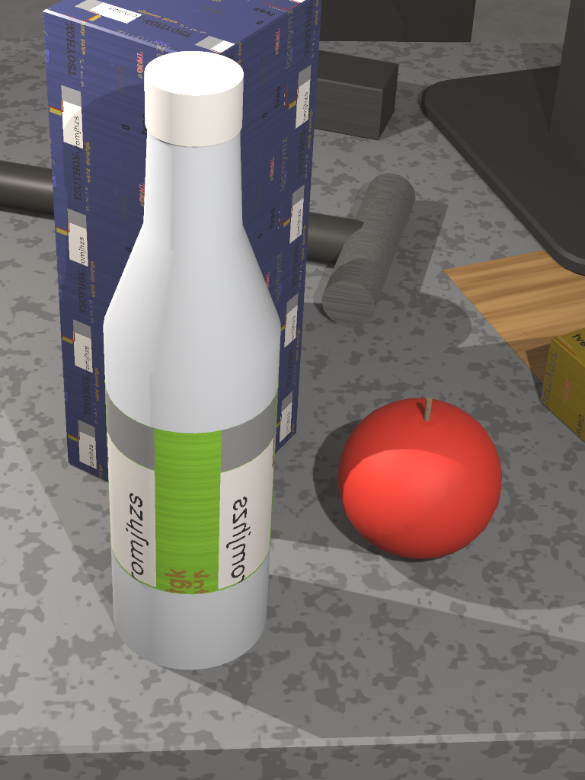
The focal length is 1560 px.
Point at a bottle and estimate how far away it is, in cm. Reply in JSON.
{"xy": [191, 385], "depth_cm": 50.5}
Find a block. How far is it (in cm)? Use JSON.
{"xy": [354, 94], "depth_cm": 91.0}
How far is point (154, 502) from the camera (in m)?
0.54
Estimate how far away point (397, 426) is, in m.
0.61
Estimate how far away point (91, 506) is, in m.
0.66
